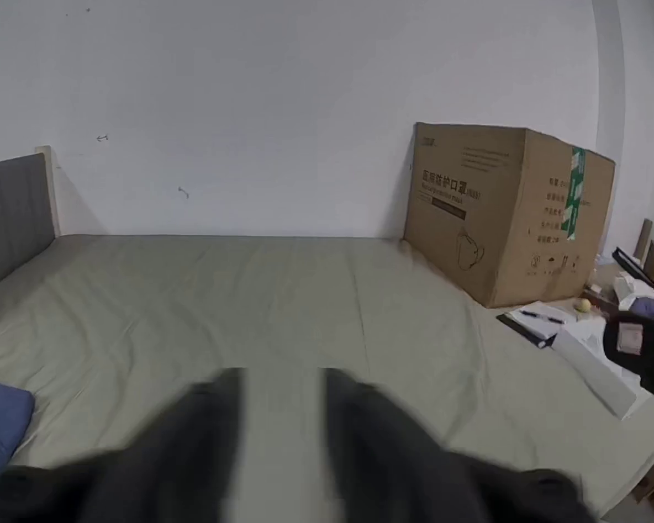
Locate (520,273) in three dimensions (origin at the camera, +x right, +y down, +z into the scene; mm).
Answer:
(565, 44, 815)

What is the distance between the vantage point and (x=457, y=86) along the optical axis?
1.15 meters

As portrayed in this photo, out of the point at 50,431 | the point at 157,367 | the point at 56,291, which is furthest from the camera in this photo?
the point at 56,291

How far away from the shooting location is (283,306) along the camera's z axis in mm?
738

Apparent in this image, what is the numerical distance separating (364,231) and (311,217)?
0.780 ft

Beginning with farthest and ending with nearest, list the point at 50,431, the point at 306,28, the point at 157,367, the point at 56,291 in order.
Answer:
the point at 306,28, the point at 56,291, the point at 157,367, the point at 50,431

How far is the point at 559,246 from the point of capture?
81.4 cm

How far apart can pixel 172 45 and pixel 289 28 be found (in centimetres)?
43.9

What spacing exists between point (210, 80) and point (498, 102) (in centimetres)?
125.6

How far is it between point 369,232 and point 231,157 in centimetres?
64.6

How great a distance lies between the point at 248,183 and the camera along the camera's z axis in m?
1.14

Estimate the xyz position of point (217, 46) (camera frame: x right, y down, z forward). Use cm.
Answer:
(-37.6, -77.9, 90.5)

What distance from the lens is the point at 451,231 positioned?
40.16 inches

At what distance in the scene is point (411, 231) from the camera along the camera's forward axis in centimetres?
130.3

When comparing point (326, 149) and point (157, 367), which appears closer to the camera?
point (157, 367)

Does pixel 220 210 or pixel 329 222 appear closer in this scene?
pixel 220 210

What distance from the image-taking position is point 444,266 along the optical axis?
1060 mm

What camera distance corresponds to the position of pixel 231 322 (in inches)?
25.61

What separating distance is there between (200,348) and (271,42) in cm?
104.7

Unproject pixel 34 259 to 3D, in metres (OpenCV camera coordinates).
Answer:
(-0.988, 0.017, 0.753)

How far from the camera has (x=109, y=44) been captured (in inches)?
30.76

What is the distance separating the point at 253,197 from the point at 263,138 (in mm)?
231

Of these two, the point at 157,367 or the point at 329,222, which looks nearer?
the point at 157,367
